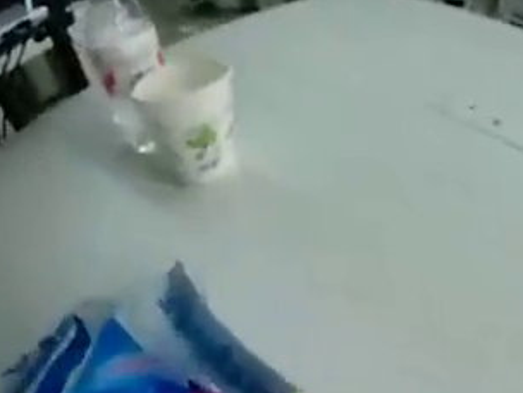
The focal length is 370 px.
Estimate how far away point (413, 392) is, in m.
0.147
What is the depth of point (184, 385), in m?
0.151
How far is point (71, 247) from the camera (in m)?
0.260
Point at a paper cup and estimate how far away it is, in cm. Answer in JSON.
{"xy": [186, 97], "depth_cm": 22.1}
